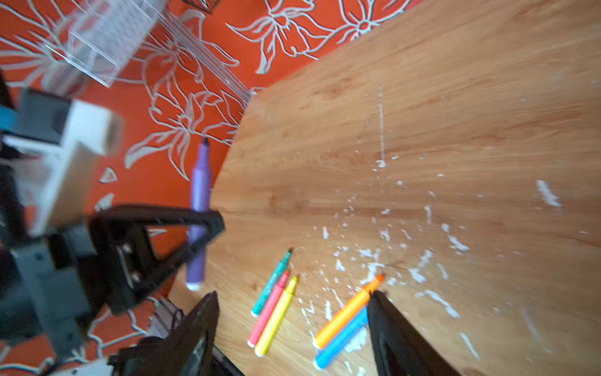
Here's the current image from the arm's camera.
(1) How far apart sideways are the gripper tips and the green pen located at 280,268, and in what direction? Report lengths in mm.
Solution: left by 19 mm
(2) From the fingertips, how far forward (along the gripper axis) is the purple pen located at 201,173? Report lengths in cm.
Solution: approximately 10.1 cm
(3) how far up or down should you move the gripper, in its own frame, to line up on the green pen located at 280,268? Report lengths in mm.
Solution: down by 204 mm
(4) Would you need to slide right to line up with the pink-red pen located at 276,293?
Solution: no
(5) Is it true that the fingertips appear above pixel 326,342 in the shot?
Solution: yes
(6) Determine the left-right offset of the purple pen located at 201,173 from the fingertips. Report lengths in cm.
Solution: left by 7.5 cm
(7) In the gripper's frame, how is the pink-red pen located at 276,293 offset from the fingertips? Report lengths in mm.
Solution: left by 25 mm, down by 223 mm, forward by 172 mm
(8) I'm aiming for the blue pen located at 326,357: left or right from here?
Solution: right
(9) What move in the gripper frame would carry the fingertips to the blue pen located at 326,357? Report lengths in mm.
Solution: right by 43 mm, down by 210 mm, forward by 79 mm
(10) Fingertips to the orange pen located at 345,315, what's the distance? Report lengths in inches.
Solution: approximately 8.4 in
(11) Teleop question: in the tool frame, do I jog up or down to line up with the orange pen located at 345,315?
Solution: down
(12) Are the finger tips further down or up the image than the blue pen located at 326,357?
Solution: up
